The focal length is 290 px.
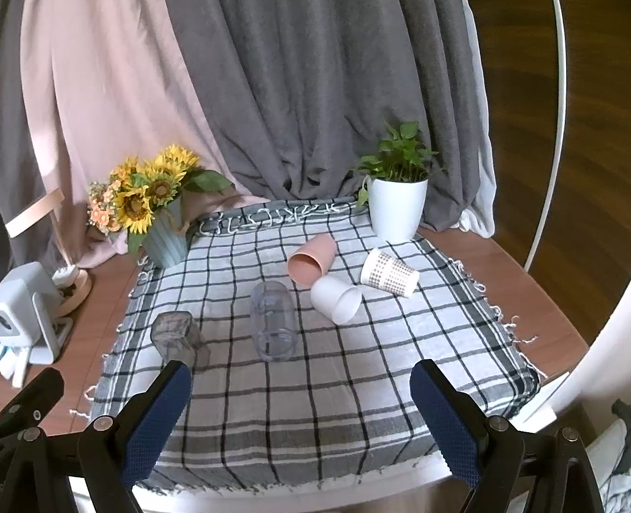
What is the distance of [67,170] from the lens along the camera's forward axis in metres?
0.57

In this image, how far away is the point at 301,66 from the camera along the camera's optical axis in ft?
1.90

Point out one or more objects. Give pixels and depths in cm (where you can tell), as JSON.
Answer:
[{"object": "pink cup", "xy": [312, 259], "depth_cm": 55.8}, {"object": "dotted paper cup", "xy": [390, 272], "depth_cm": 48.3}, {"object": "white cup", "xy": [336, 298], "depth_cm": 42.8}, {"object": "clear plastic cup", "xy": [273, 320]}]

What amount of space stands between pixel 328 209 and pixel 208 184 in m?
0.32

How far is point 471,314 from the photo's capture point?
44.9 cm

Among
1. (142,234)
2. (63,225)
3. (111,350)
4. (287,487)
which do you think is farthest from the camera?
(63,225)

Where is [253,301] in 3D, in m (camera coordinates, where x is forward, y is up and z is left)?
(0.428, -0.068, 0.093)

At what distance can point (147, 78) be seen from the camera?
1.607 feet

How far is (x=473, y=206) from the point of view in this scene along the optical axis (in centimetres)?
68.0

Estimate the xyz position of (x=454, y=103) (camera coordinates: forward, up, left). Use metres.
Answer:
(0.533, 0.350, -0.314)

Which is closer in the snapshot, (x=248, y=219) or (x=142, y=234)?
(x=142, y=234)

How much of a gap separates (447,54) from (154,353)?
2.748 ft

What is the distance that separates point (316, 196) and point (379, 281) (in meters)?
0.36

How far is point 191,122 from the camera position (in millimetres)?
611

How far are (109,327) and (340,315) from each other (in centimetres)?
46.8

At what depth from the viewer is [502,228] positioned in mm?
617

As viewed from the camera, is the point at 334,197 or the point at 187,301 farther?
the point at 334,197

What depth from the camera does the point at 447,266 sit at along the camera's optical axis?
55.9 centimetres
